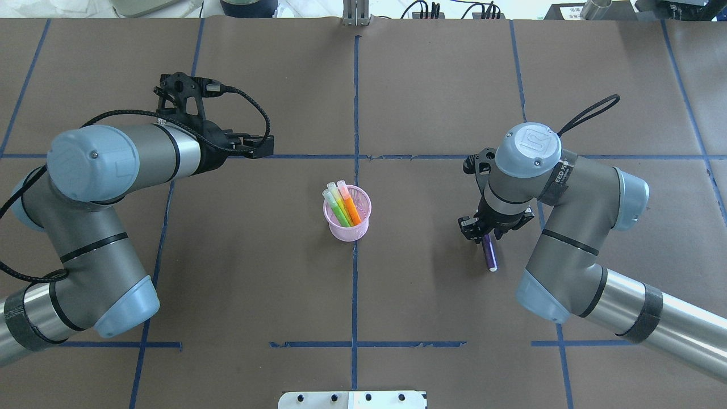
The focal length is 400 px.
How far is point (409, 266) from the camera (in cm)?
80.9
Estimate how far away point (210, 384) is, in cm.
73.0
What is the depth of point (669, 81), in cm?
97.9
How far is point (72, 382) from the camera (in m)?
0.729
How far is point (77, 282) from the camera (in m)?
0.458
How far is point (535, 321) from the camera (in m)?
0.774
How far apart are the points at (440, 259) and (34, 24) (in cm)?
118.0
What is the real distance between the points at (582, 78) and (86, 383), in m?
1.251
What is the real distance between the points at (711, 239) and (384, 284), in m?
0.696
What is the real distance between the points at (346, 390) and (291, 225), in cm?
34.1
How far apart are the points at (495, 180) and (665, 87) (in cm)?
71.3
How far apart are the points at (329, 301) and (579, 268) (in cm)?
45.5
